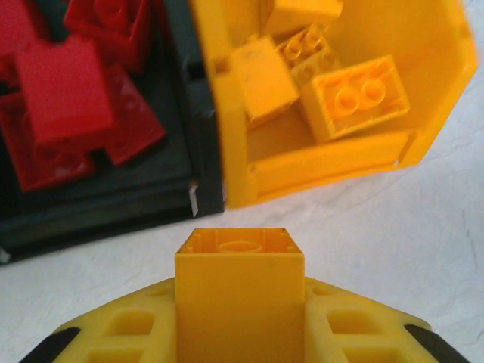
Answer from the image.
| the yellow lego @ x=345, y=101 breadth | 3 cm. |
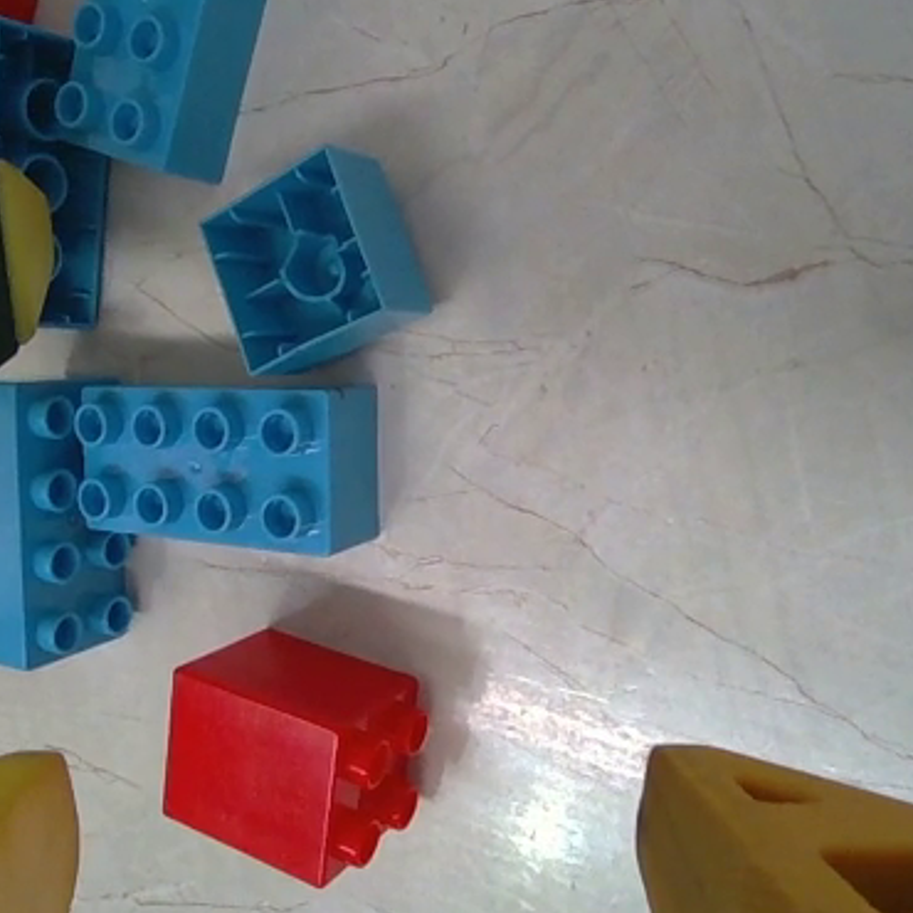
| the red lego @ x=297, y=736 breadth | 5 cm. |
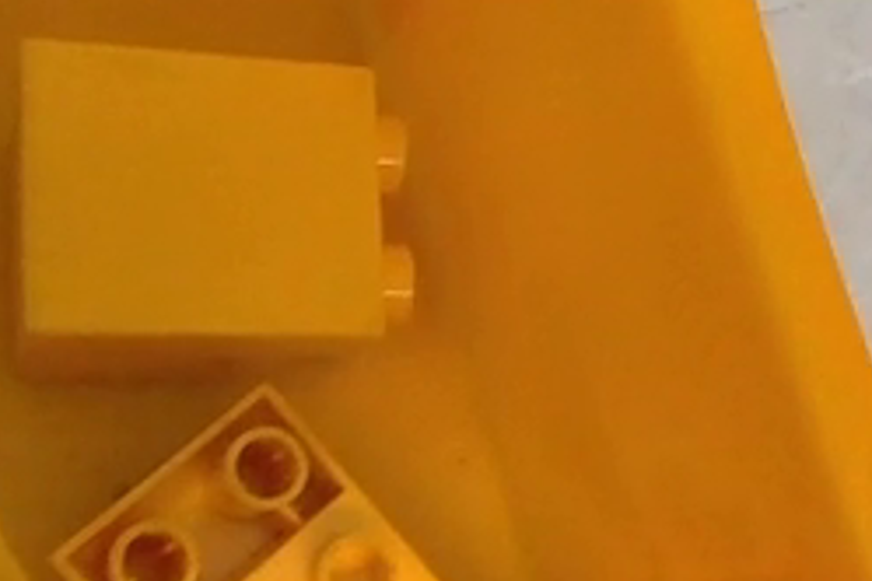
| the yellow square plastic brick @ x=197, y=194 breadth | 4 cm. |
